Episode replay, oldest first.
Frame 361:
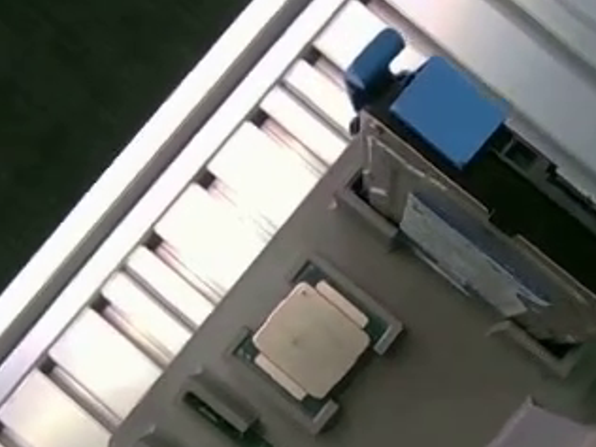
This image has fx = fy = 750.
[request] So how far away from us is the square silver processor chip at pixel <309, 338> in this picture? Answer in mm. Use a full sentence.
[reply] In camera coordinates, the square silver processor chip at pixel <309, 338> has a depth of 338 millimeters.
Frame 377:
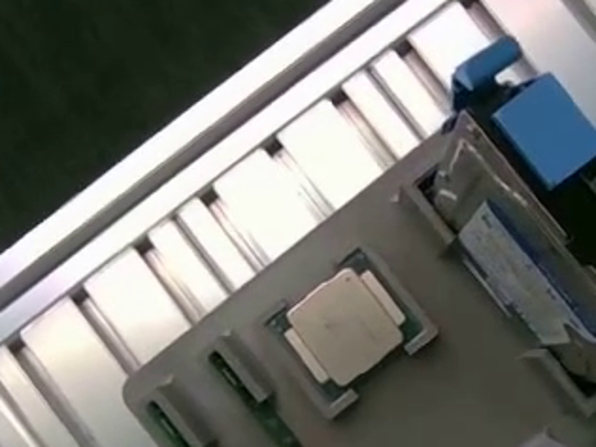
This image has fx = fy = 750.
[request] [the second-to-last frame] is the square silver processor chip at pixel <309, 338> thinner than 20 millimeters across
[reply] no
